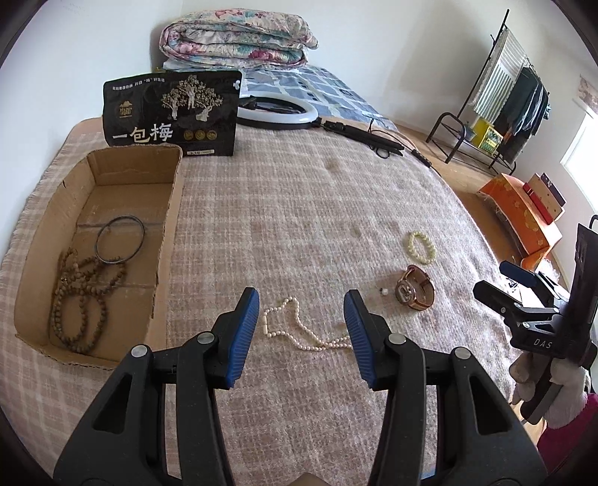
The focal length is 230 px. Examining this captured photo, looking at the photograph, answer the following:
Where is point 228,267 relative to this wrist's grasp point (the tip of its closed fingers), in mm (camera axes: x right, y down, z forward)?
(-76, 0, 107)

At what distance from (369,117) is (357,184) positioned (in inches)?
19.64

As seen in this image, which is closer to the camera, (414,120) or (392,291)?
(392,291)

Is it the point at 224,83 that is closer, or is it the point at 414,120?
the point at 224,83

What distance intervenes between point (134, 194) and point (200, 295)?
7.07 inches

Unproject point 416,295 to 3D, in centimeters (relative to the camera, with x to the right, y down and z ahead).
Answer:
(15.8, 8.0, 27.4)

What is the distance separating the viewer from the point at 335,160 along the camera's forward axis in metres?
0.43

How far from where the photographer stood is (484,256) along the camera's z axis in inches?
14.77

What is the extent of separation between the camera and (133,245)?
0.701 feet

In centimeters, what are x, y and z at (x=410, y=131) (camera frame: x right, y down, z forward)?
(104.9, -98.1, 183.2)

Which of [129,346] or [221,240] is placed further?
[221,240]

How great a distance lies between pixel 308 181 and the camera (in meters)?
0.36

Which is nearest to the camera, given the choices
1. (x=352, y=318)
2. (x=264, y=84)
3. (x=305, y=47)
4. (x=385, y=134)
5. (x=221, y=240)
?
(x=352, y=318)

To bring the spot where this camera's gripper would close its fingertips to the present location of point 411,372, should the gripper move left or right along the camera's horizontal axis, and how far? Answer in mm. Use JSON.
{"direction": "right", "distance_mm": 36}

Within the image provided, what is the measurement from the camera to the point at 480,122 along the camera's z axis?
1.47 m

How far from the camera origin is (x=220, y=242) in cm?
25.5

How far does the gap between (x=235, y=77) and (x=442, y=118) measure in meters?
2.05

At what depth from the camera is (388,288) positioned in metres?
0.27

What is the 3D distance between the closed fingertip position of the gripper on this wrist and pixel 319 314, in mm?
113

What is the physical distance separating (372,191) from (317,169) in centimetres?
10.5

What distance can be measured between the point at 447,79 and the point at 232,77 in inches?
88.07

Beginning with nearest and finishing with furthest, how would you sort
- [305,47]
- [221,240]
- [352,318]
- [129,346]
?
[352,318] → [129,346] → [221,240] → [305,47]

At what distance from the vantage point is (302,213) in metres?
0.32

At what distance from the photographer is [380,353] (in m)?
0.07

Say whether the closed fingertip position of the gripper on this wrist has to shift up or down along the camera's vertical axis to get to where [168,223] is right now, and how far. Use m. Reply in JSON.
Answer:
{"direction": "up", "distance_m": 0.046}

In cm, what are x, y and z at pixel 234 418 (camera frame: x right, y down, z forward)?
(-5.7, 16.0, 14.8)

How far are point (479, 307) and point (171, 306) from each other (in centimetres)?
44.2
